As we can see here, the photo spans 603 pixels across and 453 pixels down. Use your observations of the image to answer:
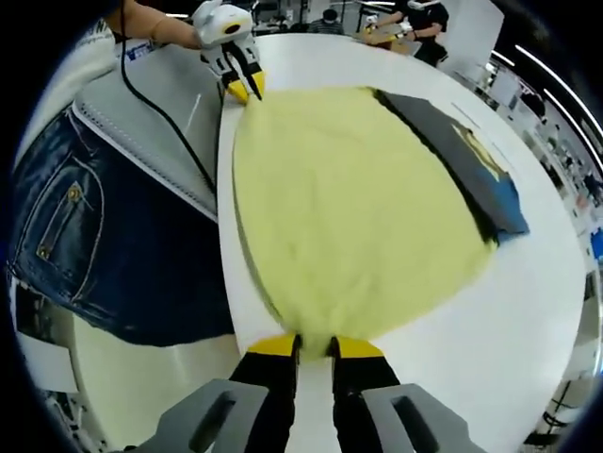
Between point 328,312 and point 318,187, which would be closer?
point 328,312

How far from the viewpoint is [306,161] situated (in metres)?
0.18

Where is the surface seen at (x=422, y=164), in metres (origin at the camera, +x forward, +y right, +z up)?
(0.196, 0.130, 0.092)

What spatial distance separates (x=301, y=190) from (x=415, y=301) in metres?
0.13

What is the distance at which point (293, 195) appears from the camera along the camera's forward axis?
0.537 feet

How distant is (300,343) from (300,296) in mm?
31

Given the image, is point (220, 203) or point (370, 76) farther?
point (370, 76)

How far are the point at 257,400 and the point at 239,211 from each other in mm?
138

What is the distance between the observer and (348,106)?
243 mm

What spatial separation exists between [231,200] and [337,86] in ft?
1.00

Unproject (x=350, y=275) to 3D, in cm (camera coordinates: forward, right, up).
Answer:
(13.6, 2.7, -2.2)

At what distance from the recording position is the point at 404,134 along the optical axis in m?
0.22

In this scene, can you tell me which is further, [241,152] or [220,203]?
[241,152]

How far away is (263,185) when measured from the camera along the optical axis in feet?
0.55

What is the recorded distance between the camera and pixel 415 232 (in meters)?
0.15

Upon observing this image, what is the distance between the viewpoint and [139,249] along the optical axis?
0.13 metres

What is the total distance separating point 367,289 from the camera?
13.3cm
